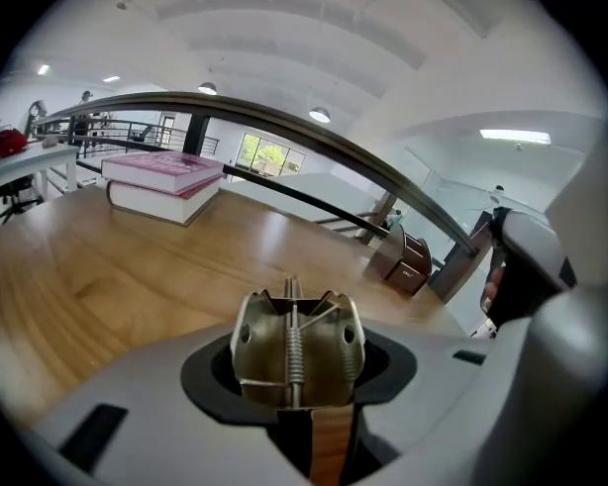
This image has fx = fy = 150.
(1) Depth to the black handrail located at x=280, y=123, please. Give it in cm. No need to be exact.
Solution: 39 centimetres
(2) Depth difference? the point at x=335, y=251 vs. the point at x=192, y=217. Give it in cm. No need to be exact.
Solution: 13 centimetres
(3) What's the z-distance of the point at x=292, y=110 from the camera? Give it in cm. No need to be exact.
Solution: 397 centimetres
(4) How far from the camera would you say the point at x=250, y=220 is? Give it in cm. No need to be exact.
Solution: 30 centimetres
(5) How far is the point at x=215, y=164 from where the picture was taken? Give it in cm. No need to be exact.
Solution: 28 centimetres
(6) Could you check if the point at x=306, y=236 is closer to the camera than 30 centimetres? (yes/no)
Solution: no
